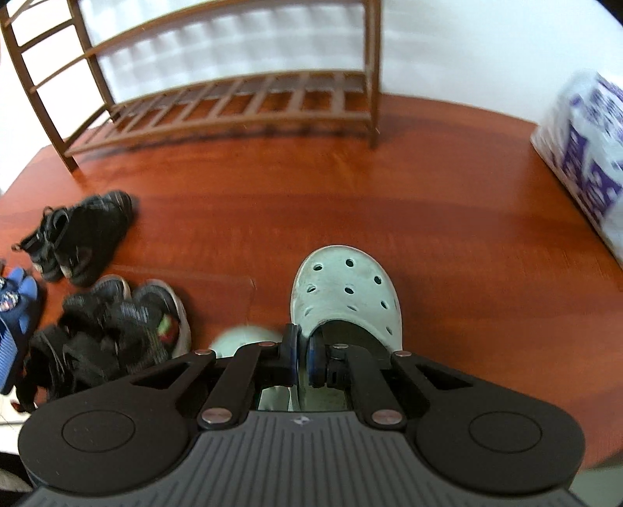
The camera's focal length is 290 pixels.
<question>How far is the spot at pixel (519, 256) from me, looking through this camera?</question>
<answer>292 mm.</answer>
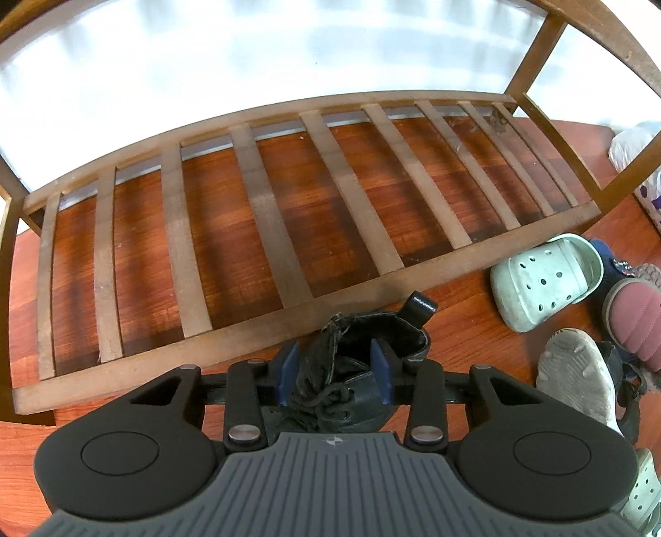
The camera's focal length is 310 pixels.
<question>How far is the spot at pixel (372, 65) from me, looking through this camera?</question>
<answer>283 mm.</answer>
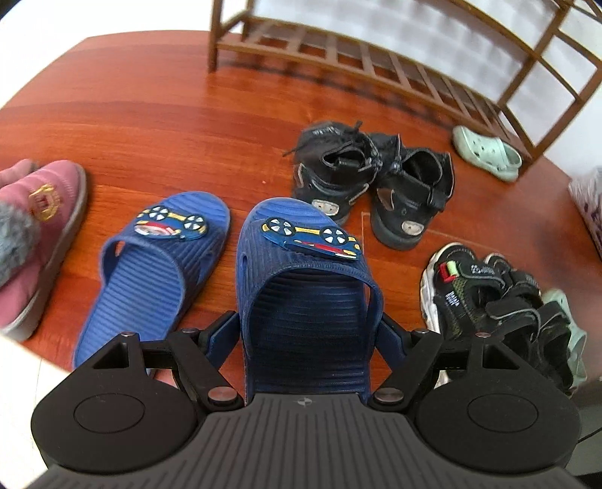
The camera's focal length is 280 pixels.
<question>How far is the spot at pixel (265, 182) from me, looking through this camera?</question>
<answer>293 mm.</answer>
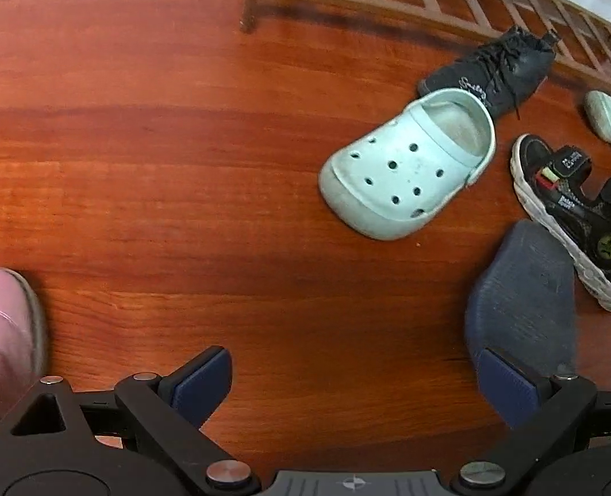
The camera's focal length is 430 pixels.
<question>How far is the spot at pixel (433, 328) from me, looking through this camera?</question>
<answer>301 mm.</answer>
